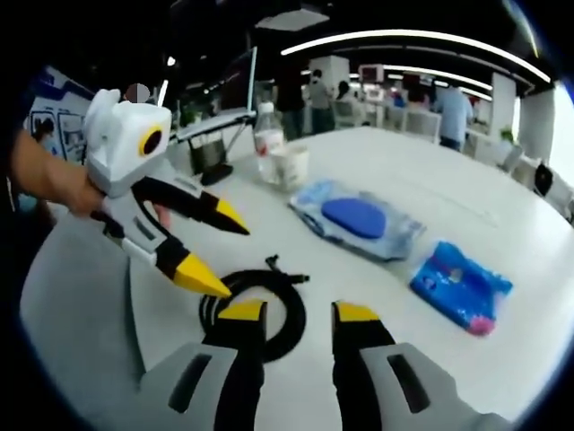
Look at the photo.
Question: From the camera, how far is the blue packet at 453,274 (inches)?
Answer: 6.4 in

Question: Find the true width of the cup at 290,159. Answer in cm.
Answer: 6.2 cm

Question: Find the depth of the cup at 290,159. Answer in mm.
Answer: 324 mm

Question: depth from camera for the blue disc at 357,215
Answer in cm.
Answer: 27.7 cm

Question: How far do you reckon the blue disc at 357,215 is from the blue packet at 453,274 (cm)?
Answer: 16.5 cm

